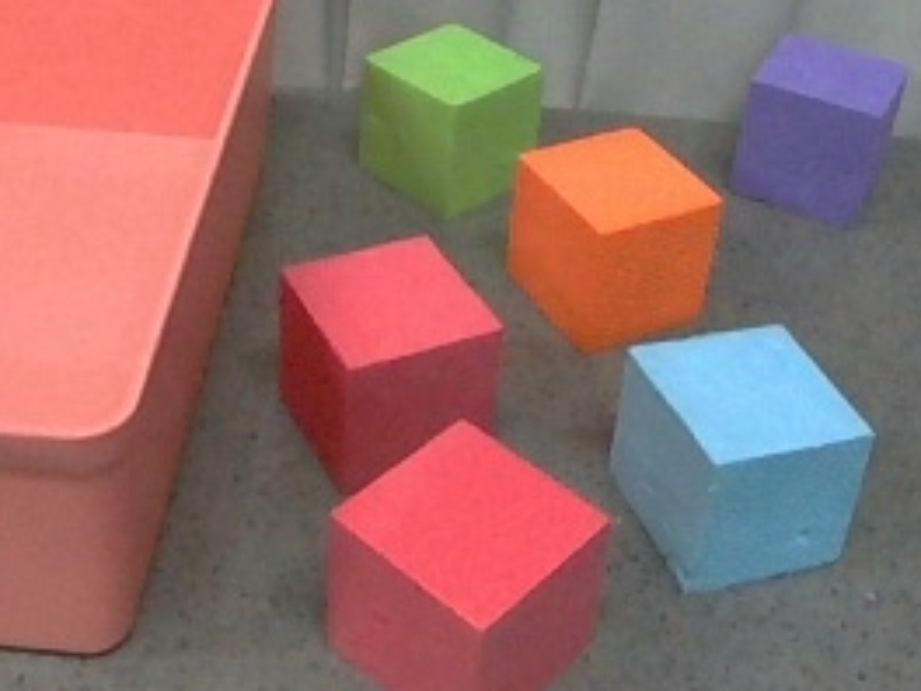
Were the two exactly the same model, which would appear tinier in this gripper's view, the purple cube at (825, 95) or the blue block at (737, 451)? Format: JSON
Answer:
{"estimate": "the purple cube"}
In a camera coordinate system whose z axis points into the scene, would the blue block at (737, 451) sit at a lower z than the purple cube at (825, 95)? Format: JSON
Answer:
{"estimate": "yes"}
